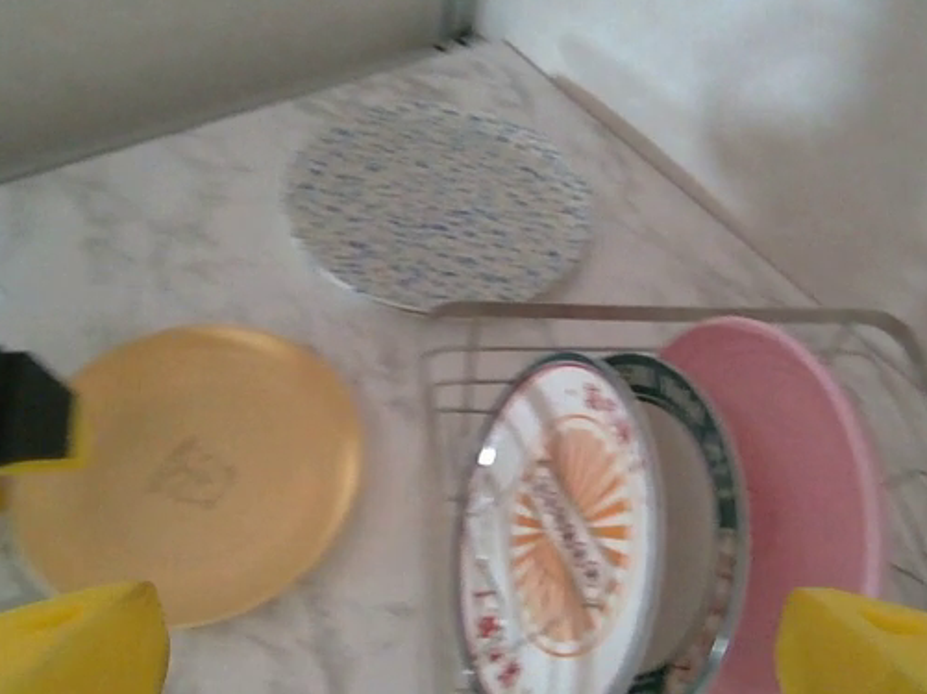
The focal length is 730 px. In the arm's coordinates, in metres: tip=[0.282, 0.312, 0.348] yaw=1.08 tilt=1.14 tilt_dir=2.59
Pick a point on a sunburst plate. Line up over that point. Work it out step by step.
Sunburst plate: at (561, 539)
Spot straight below the gripper: below the image
Offset right in the image ≈ 0.074 m
Offset up in the image ≈ 0.121 m
Image right, in the arm's axes = (cos(yaw), sin(yaw)) = (cos(1.08), sin(1.08)) = (0.471, 0.882)
Image up, in the arm's axes = (-sin(yaw), cos(yaw)) = (-0.882, 0.471)
Move = offset right × image right + offset up × image up = 0.074 × (0.471, 0.882) + 0.121 × (-0.882, 0.471) = (-0.072, 0.122) m
New position = tip + move = (0.282, 0.312) + (-0.072, 0.122) = (0.210, 0.434) m
Distance to move = √((-0.072)² + 0.122²) = 0.142 m
Lined up before moving (within 0.02 m)? 0.142 ≥ 0.02, so no
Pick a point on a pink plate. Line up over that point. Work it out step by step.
Pink plate: at (811, 502)
Spot straight below the gripper: below the image
Offset right in the image ≈ 0.162 m
Offset up in the image ≈ 0.110 m
Image right, in the arm's axes = (cos(yaw), sin(yaw)) = (cos(1.08), sin(1.08)) = (0.471, 0.882)
Image up, in the arm's axes = (-sin(yaw), cos(yaw)) = (-0.882, 0.471)
Move = offset right × image right + offset up × image up = 0.162 × (0.471, 0.882) + 0.110 × (-0.882, 0.471) = (-0.021, 0.195) m
New position = tip + move = (0.282, 0.312) + (-0.021, 0.195) = (0.261, 0.507) m
Distance to move = √((-0.021)² + 0.195²) = 0.196 m
Lined up before moving (within 0.02 m)? 0.196 ≥ 0.02, so no
